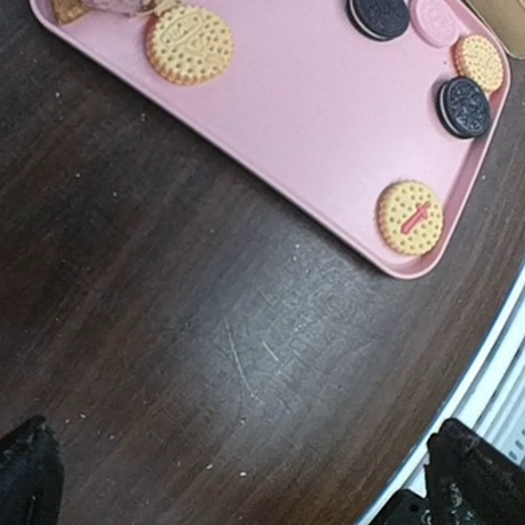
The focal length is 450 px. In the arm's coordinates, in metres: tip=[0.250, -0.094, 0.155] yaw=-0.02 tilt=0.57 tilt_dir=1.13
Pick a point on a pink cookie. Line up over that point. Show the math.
Pink cookie: at (434, 22)
Where the gripper would land: (174, 340)
Offset right in the picture ~ 0.185 m
Offset up in the picture ~ 0.219 m
Picture right, in the arm's axes = (cos(yaw), sin(yaw)) = (cos(-0.02), sin(-0.02)) = (1.000, -0.020)
Picture up, in the arm's axes = (-sin(yaw), cos(yaw)) = (0.020, 1.000)
Move = offset right * picture right + offset up * picture up = 0.185 * (1.000, -0.020) + 0.219 * (0.020, 1.000) = (0.189, 0.215) m
New position = tip + move = (0.250, -0.094) + (0.189, 0.215) = (0.439, 0.121) m
Length of the move = sqrt(0.189**2 + 0.215**2) = 0.286 m
Lined up already (within 0.02 m)? 0.286 >= 0.02, so no
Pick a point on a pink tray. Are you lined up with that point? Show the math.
Pink tray: at (324, 109)
Where the gripper would land: (174, 340)
Offset right in the picture ~ 0.089 m
Offset up in the picture ~ 0.136 m
Picture right, in the arm's axes = (cos(yaw), sin(yaw)) = (cos(-0.02), sin(-0.02)) = (1.000, -0.020)
Picture up, in the arm's axes = (-sin(yaw), cos(yaw)) = (0.020, 1.000)
Move = offset right * picture right + offset up * picture up = 0.089 * (1.000, -0.020) + 0.136 * (0.020, 1.000) = (0.092, 0.134) m
New position = tip + move = (0.250, -0.094) + (0.092, 0.134) = (0.342, 0.040) m
Length of the move = sqrt(0.092**2 + 0.134**2) = 0.163 m
Lined up (within 0.02 m)? 0.163 >= 0.02, so no
